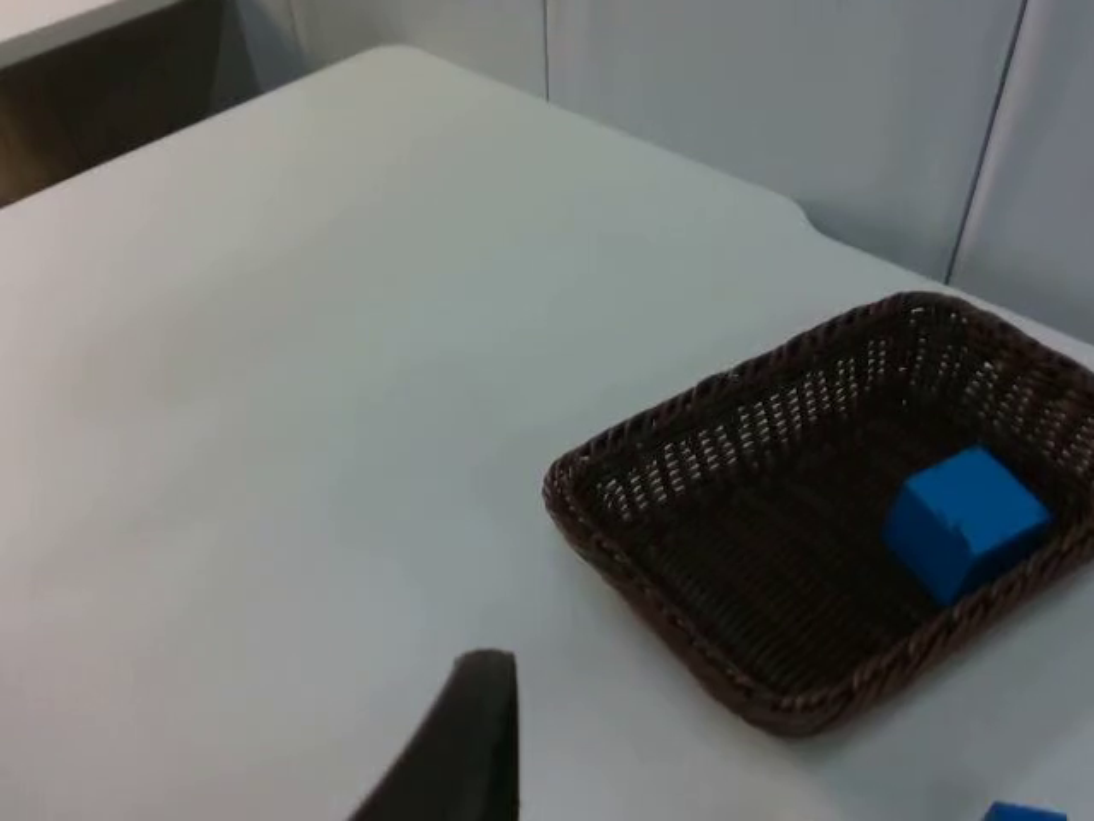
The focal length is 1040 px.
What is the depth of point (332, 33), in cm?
112.7
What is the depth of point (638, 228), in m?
0.80
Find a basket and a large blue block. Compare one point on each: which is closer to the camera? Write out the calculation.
Basket: at (838, 507), depth ≈ 57.1 cm
Large blue block: at (964, 517), depth ≈ 49.4 cm
Compare the depths: 49.4 < 57.1
Closer to the camera: large blue block
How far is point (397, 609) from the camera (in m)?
0.55
